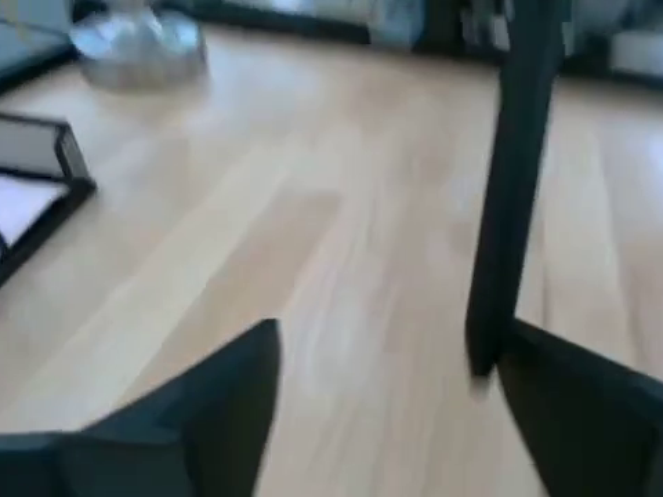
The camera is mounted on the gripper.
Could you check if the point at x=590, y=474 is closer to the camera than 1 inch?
no

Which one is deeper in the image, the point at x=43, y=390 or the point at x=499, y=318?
point at x=43, y=390

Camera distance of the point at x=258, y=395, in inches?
3

